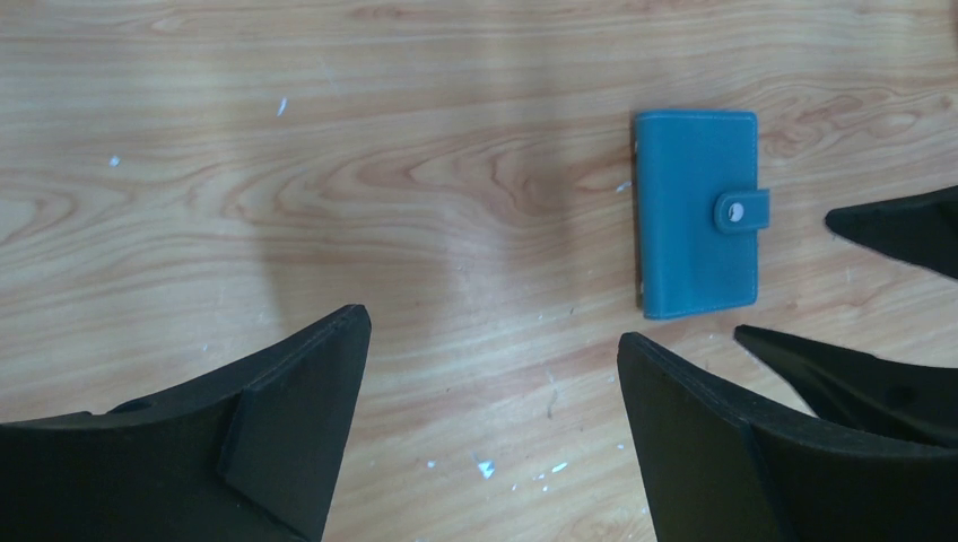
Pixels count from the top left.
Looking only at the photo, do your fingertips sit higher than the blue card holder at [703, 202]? no
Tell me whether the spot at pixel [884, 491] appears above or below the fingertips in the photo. below
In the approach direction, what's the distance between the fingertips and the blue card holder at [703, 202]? about 10.8 centimetres
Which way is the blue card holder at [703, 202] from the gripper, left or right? right
